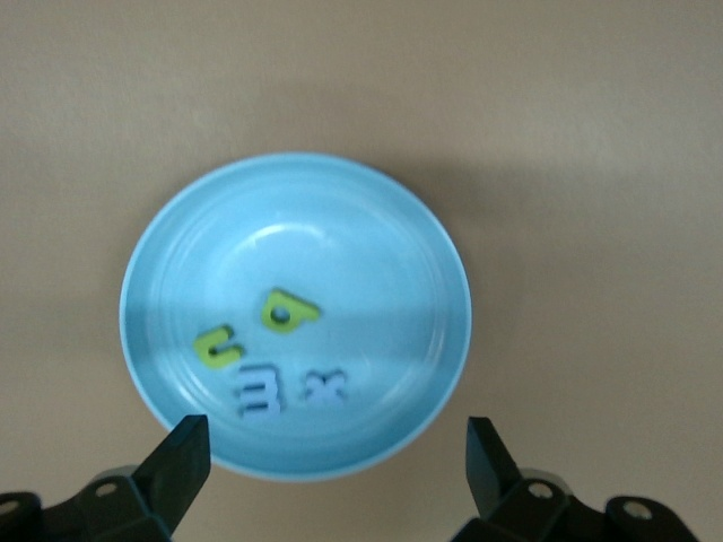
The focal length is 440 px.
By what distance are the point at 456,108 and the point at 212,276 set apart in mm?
173

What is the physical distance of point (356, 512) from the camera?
1.046ft

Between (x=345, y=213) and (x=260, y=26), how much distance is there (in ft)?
0.358

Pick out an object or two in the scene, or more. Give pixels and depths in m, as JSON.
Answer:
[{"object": "blue plate", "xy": [294, 216], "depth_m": 0.254}]

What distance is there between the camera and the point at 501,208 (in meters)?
0.271

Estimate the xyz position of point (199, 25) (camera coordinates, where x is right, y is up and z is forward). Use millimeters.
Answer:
(-87, 132, 228)

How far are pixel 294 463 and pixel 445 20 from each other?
278 millimetres

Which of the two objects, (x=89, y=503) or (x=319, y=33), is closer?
(x=89, y=503)

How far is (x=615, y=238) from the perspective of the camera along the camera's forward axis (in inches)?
11.17

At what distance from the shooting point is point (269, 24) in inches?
9.12

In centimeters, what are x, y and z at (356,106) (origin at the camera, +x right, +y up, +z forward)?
(-0.5, 9.6, 24.7)

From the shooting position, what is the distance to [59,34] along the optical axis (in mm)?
223

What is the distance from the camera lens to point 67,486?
288 millimetres

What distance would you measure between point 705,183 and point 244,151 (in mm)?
290

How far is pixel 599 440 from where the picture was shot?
0.324 meters

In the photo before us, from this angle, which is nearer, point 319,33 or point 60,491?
point 319,33

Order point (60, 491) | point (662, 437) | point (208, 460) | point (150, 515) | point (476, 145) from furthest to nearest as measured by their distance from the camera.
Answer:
point (662, 437)
point (60, 491)
point (476, 145)
point (208, 460)
point (150, 515)

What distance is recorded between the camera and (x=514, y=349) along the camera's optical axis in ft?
0.973
